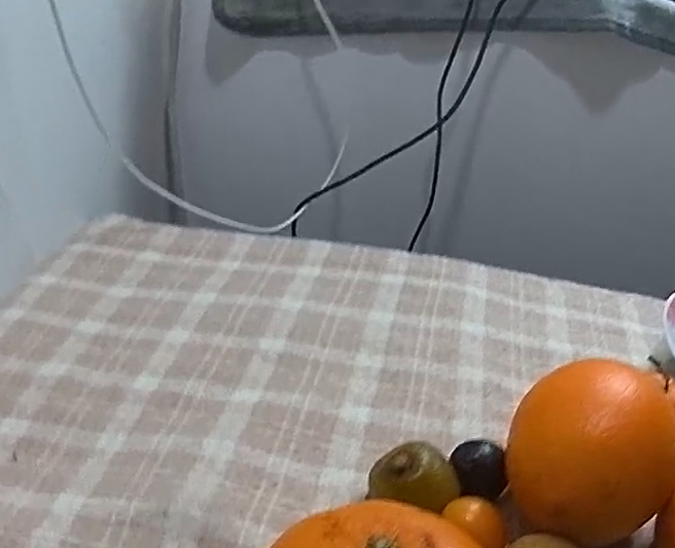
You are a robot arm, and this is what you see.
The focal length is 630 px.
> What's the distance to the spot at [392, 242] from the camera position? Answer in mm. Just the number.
574
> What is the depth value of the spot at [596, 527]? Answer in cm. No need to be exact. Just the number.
18
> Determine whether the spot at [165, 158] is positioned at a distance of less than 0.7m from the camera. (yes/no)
yes
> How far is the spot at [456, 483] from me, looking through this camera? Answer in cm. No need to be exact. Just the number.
21
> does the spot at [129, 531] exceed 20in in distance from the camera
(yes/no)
no
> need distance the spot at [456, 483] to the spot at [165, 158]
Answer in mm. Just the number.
445
